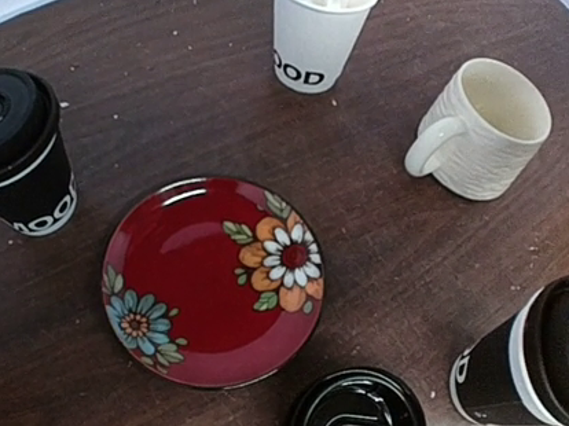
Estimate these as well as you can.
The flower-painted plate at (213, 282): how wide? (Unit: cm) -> Around 15.4 centimeters across.
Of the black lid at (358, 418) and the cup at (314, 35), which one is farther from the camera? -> The cup is the more distant one.
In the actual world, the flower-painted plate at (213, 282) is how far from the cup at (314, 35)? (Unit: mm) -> Around 209 millimeters, point to point.
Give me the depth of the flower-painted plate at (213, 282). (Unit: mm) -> I'd estimate 329 millimeters.
